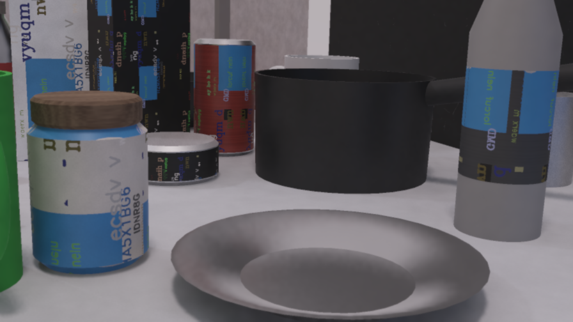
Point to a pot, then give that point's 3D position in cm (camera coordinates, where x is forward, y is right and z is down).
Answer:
(350, 127), at (54.9, 5.3, -2.8)

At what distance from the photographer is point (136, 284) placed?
356 mm

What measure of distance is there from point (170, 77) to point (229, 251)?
30.5cm

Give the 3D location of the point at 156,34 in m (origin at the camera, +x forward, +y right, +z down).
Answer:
(0.625, -0.123, -0.119)

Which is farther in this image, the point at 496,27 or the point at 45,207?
the point at 496,27

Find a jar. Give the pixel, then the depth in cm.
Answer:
(88, 180), 35.2 cm

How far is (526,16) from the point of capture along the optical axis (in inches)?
16.54

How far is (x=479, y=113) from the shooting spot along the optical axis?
441mm

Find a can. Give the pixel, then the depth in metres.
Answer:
[225,93], 0.686 metres

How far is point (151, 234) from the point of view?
44.1cm

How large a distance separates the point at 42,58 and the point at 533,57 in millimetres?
450

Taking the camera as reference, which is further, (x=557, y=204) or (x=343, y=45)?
(x=343, y=45)

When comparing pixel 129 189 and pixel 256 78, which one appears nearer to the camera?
pixel 129 189

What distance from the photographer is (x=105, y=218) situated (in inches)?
14.16

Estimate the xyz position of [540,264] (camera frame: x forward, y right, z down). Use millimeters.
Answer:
(406, 156, 63)

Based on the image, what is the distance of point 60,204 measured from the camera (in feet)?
1.163

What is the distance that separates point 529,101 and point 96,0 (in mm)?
385

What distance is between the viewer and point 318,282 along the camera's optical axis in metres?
0.356

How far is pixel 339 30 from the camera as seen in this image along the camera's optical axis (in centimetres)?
106.7

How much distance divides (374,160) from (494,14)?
17.1cm

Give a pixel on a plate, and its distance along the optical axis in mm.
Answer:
(330, 264), 383 mm
